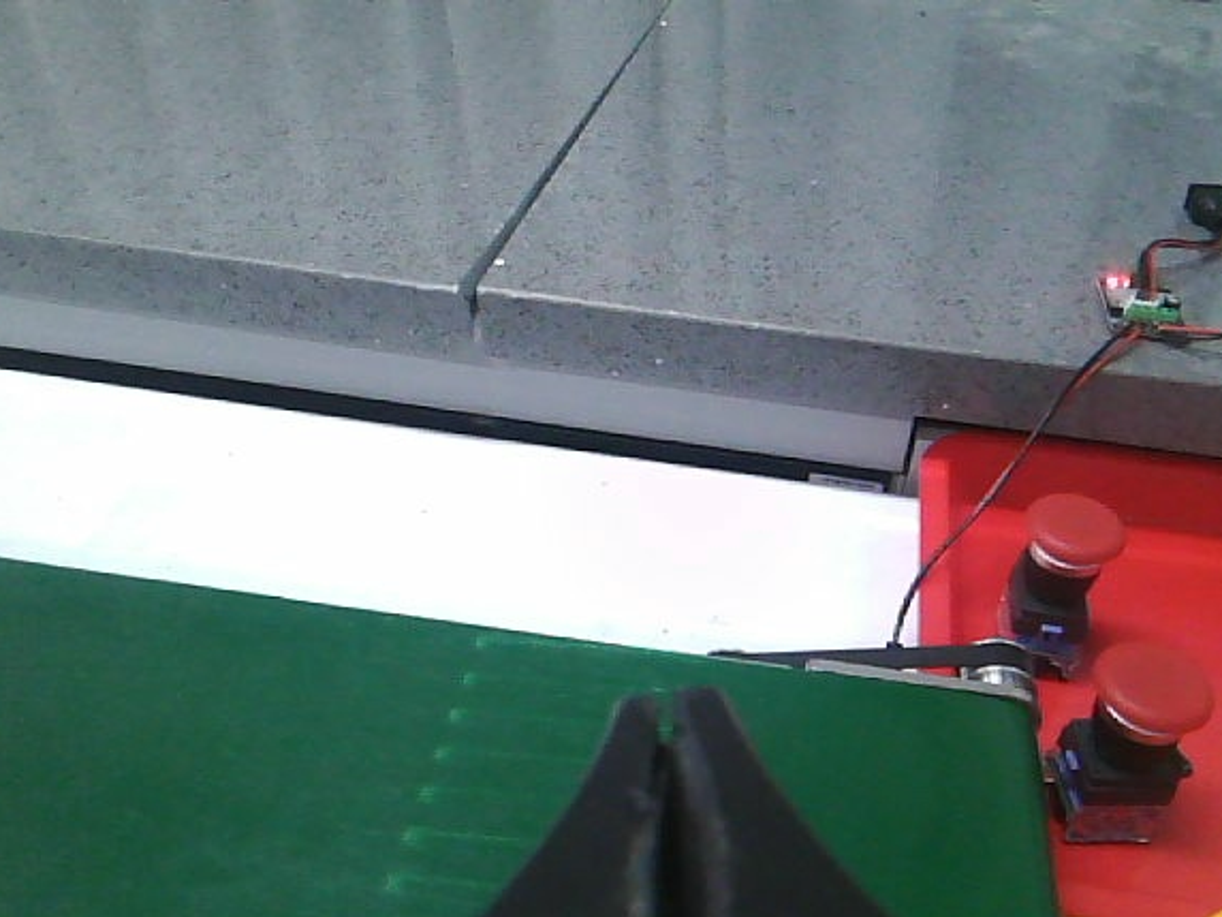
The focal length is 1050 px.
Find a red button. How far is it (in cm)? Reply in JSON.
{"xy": [1073, 529], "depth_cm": 41.0}
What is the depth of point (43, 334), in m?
0.597
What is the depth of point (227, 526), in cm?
51.3
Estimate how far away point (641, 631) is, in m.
0.468
